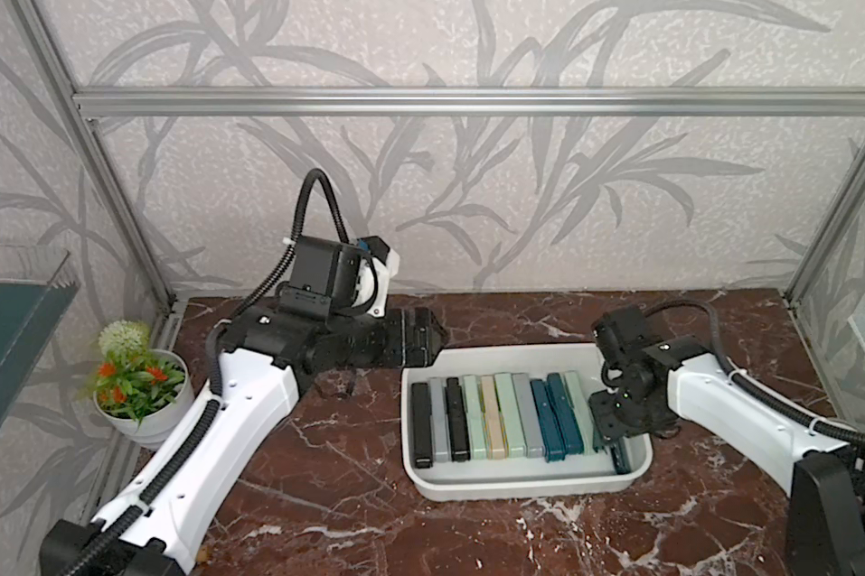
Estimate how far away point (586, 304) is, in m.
1.223
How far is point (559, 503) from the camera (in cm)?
96.4
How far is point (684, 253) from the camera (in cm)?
121.5
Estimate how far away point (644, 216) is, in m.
1.149
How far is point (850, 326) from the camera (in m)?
0.930
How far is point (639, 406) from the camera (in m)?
0.763
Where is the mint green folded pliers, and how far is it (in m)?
(476, 435), 0.999 m
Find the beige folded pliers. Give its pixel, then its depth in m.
(496, 444), 0.991 m
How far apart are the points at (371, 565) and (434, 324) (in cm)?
37.7
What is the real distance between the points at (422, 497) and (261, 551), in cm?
23.3
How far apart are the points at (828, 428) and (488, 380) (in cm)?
58.2
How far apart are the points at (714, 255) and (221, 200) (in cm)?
87.5
